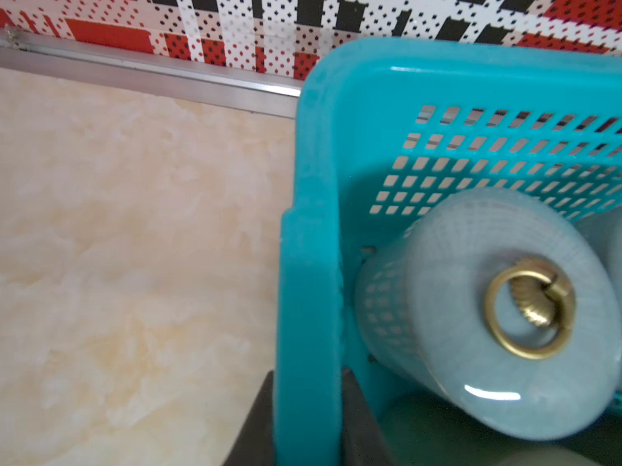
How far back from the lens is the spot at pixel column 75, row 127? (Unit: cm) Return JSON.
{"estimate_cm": 20}
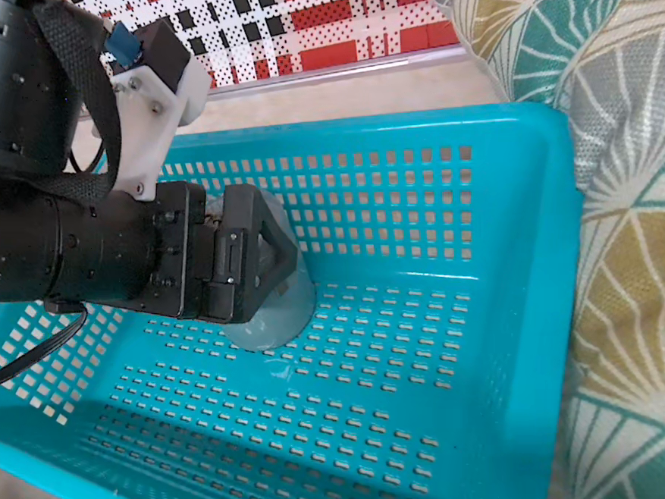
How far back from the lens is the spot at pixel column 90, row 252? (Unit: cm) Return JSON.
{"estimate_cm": 23}
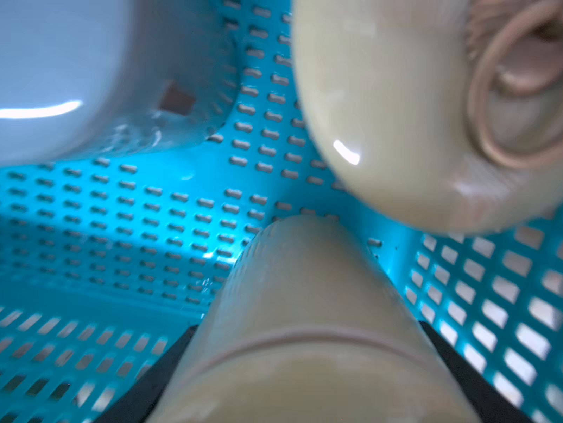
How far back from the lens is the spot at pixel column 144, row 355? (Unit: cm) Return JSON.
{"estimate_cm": 14}
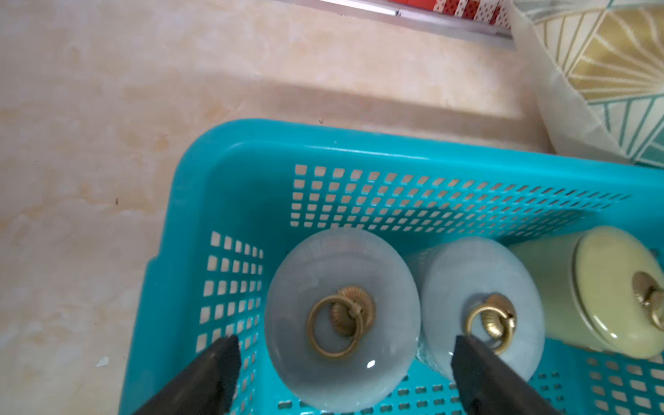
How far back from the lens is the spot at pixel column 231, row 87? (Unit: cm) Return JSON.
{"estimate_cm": 24}
